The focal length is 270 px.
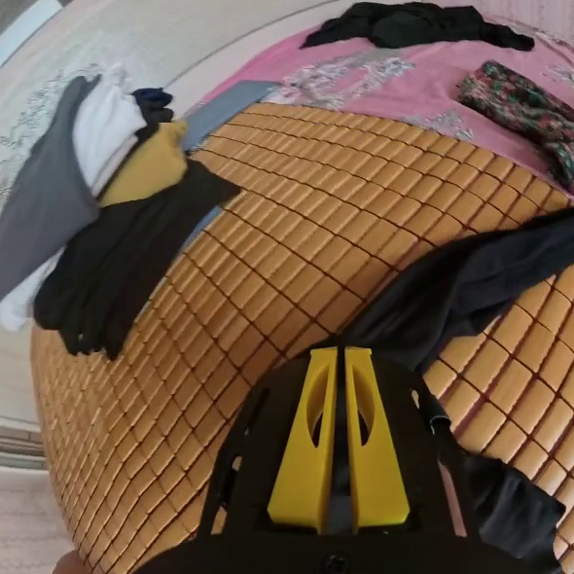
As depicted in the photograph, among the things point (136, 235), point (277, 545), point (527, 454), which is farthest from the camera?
point (136, 235)

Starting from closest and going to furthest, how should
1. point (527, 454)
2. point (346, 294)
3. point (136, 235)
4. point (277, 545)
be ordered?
1. point (277, 545)
2. point (527, 454)
3. point (346, 294)
4. point (136, 235)

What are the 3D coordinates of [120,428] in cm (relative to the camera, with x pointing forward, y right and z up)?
(28.2, -21.7, -16.0)

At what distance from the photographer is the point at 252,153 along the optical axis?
1.331 feet

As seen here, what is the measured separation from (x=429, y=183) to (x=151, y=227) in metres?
0.303

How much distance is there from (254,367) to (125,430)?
20.3 centimetres

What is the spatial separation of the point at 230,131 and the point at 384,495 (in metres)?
0.558

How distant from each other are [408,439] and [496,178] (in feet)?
0.962

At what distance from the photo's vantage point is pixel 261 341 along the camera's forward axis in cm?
24.4

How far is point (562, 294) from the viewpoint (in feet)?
0.506

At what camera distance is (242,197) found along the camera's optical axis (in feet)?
1.177

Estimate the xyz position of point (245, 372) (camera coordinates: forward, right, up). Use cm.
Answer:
(23.6, -3.8, -7.4)

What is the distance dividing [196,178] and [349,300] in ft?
0.778

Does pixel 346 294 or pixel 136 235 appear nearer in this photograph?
pixel 346 294

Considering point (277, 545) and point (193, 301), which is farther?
point (193, 301)

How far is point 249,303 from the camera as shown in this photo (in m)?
0.269

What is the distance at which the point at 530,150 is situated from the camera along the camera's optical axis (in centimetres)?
22.8

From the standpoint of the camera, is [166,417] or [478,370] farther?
[166,417]

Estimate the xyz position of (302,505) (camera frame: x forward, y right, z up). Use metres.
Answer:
(0.051, 0.002, -0.050)

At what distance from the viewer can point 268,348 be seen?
23.7 centimetres

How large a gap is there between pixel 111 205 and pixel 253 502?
0.342 metres

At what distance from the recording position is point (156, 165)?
0.303 metres

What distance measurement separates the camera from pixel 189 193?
12.33 inches
